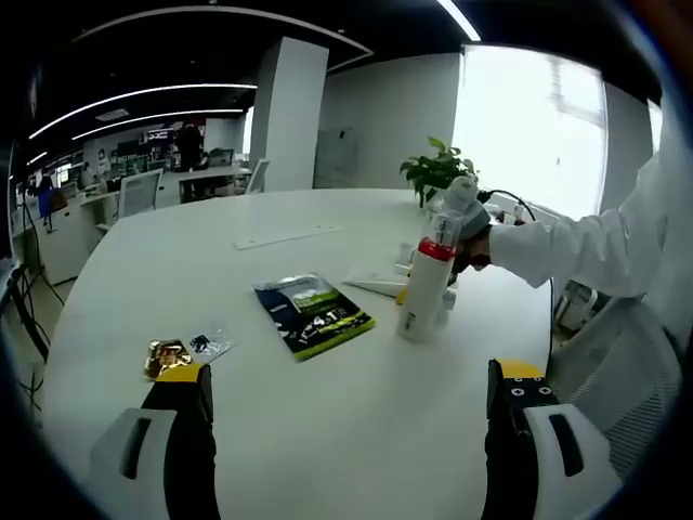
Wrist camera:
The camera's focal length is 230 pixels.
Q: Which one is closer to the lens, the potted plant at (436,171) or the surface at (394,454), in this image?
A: The surface at (394,454).
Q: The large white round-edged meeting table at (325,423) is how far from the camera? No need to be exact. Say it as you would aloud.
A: Seven inches.
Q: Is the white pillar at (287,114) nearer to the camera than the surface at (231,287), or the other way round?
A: The surface at (231,287).
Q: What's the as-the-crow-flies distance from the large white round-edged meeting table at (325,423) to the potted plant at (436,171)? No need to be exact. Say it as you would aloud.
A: Forty inches.
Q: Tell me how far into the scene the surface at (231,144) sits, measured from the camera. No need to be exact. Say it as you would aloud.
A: One hundred eighty-seven inches.
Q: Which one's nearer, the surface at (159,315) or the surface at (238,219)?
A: The surface at (159,315).
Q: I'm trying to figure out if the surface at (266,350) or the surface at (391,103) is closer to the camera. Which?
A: The surface at (266,350).
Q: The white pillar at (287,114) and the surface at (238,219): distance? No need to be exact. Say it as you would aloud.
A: One hundred four inches.
